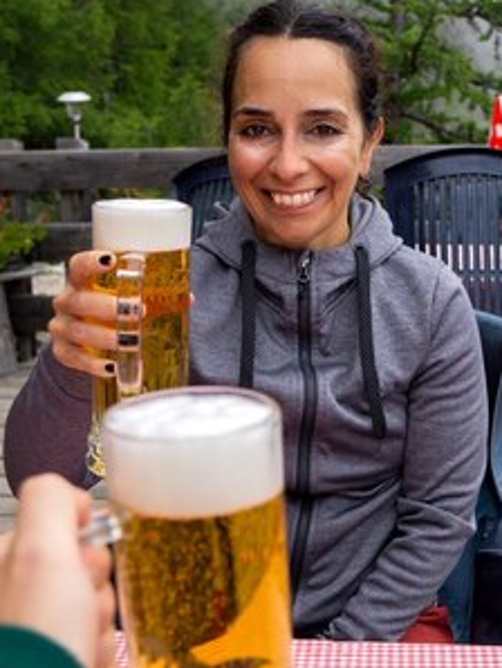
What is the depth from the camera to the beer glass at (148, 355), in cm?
111.1
